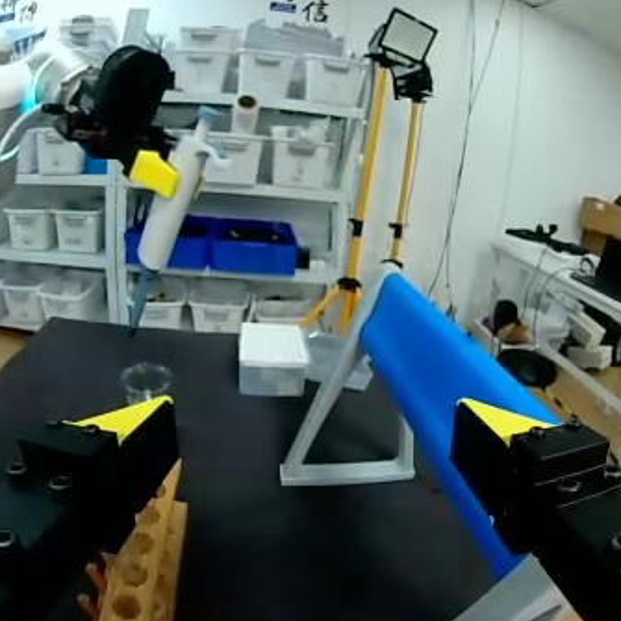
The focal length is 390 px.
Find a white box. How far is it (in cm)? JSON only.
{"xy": [275, 360], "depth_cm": 56.9}
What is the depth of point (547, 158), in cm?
256.7
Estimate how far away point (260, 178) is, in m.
1.863
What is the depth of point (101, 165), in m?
1.684
